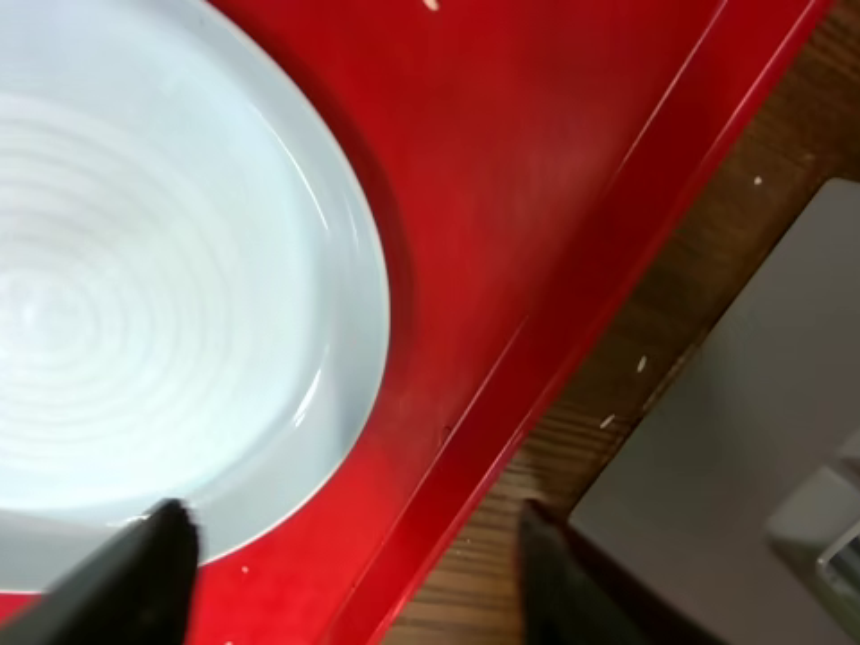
My camera shows the red serving tray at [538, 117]; should I move up or down in this frame to point straight at it? Up
How far do I need to slide sideways to line up with the plate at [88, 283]? Left by 0.072 metres
In the direction the gripper is pointing, how far off is the red serving tray? Around 0.088 metres
How much lateral travel brings the tool tip in line with the red serving tray? Right by 0.048 metres
How far above or below the gripper's pointing line is the plate in the wrist camera image? Up by 0.013 metres
Along the approach axis only, how far from the fingertips to the plate? Around 0.074 metres
